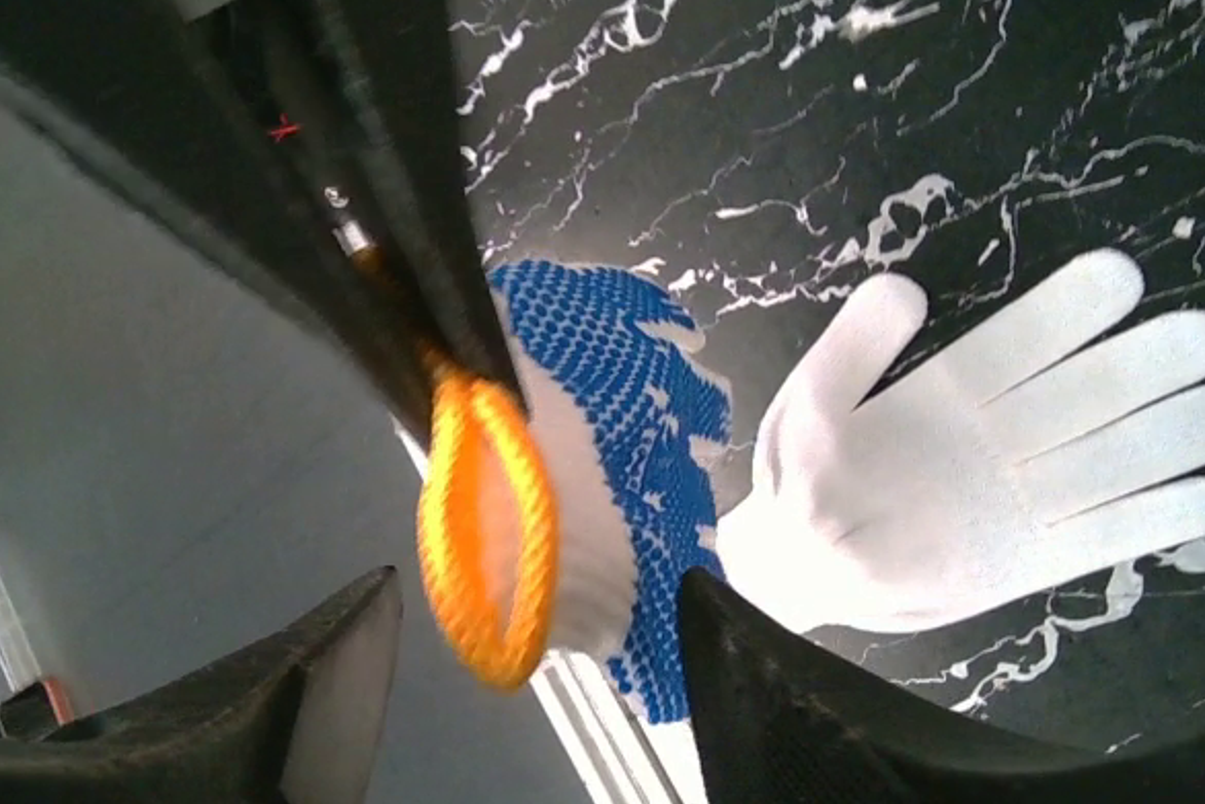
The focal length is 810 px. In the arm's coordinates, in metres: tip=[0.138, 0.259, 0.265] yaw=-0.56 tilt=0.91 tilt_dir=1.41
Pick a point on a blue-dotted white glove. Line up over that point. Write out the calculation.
Blue-dotted white glove: at (630, 420)
Where the gripper would land: (787, 494)
Error right in the image ≈ 0.013 m, after correcting for the viewing angle (in raw pixels, the point is left of the landing spot)
Error up in the image ≈ 0.030 m
Image right, in the arm's axes = (cos(yaw), sin(yaw)) = (cos(-0.56), sin(-0.56)) = (0.847, -0.531)
Image up, in the arm's axes = (-sin(yaw), cos(yaw)) = (0.531, 0.847)
Move = error right · image right + error up · image up = 0.013 · (0.847, -0.531) + 0.030 · (0.531, 0.847) = (0.027, 0.019) m
Goal = tip + move = (0.138, 0.259) + (0.027, 0.019) = (0.165, 0.278) m
Distance to move = √(0.027² + 0.019²) = 0.033 m
Lined up before the move (within 0.02 m)? 0.033 ≥ 0.02, so no
